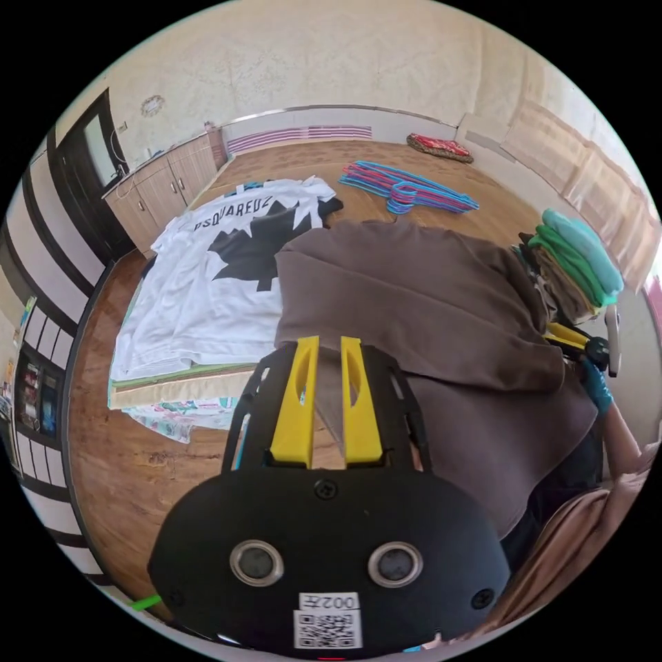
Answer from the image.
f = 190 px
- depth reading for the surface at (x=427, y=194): 49 cm
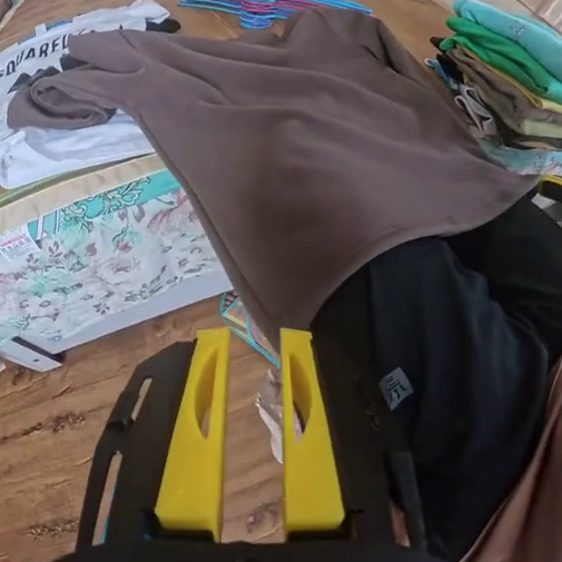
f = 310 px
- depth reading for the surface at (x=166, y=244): 48 cm
